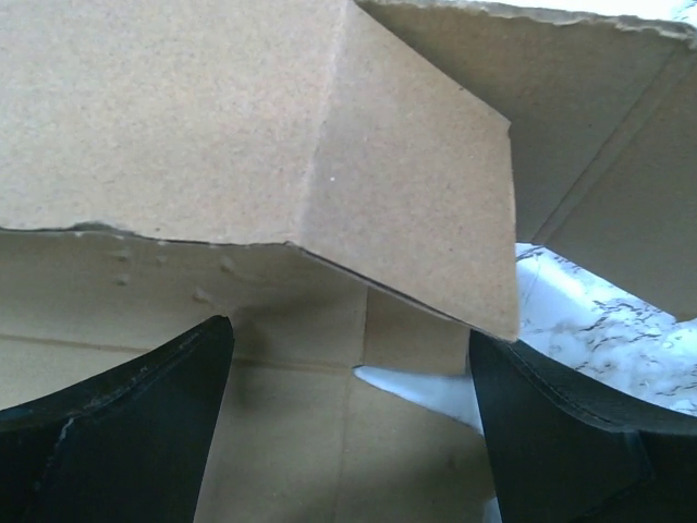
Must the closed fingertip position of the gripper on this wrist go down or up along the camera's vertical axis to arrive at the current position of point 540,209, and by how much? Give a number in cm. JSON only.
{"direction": "up", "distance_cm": 3.4}

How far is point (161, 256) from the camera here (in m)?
0.162

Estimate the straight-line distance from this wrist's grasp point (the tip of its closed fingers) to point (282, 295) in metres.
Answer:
0.024

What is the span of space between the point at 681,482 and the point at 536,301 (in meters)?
0.112

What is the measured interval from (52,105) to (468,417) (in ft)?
0.427

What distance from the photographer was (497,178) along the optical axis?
8.4 centimetres

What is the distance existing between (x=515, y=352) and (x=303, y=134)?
7.2cm

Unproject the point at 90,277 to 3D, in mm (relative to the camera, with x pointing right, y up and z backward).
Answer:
(-85, -5, -160)

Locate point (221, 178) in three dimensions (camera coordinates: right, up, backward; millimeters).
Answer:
(-18, 12, -67)

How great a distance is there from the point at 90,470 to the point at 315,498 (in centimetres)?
8.2

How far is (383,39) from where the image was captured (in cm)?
8.1

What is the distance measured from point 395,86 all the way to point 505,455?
8.3 cm

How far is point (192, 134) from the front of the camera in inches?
2.78

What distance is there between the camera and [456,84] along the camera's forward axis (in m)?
0.087

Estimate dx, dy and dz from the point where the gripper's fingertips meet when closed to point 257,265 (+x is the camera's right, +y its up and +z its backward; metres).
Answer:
(-0.030, 0.019, -0.010)

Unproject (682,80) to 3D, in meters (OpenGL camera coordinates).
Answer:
(0.056, 0.031, -0.076)

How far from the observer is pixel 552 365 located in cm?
10.0

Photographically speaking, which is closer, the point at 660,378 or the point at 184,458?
the point at 184,458

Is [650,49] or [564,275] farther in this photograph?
[564,275]

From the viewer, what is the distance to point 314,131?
0.070m

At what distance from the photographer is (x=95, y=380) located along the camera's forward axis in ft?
0.312

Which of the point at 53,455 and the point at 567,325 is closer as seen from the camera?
the point at 53,455

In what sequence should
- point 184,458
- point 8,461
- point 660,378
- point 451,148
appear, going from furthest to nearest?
point 660,378
point 184,458
point 451,148
point 8,461

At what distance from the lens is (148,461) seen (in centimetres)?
9.2

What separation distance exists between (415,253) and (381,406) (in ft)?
0.291

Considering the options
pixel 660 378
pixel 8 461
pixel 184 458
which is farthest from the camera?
pixel 660 378

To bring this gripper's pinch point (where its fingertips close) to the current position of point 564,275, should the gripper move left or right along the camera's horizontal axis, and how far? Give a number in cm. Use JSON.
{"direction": "right", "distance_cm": 7.5}
